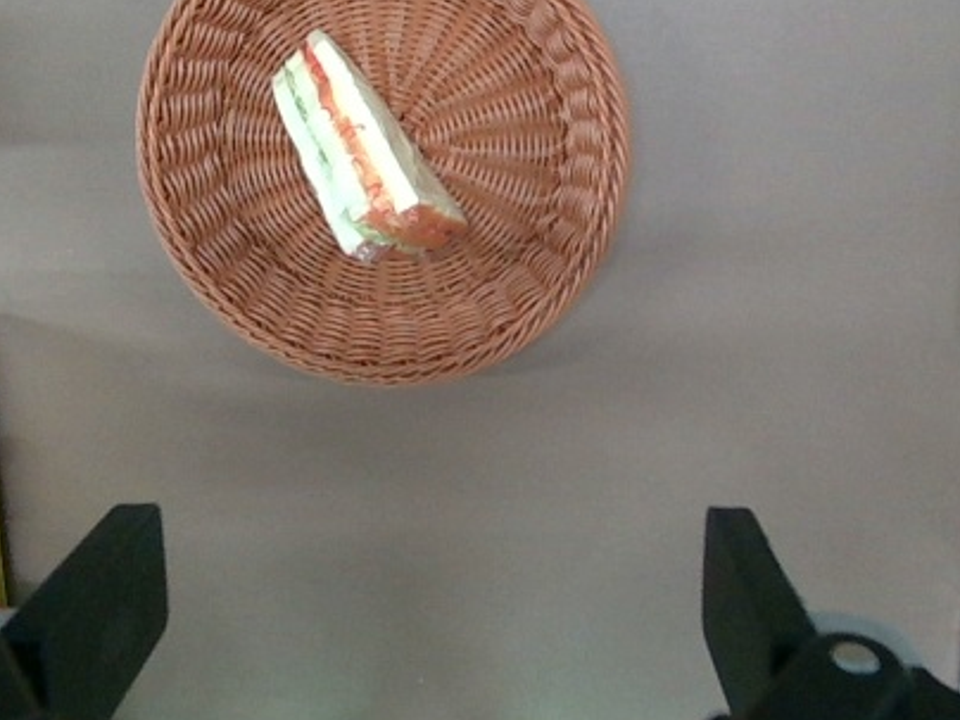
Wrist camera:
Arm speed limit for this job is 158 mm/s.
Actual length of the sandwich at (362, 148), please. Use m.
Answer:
Roughly 0.141 m at its longest.
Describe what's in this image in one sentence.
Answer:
A wrapped sandwich wedge sits in a round reddish-brown wicker basket on a plain grey surface, with two dark gripper fingers at the bottom corners.
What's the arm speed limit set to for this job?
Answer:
158 mm/s
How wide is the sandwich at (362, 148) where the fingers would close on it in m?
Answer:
About 0.059 m, judging by the image.
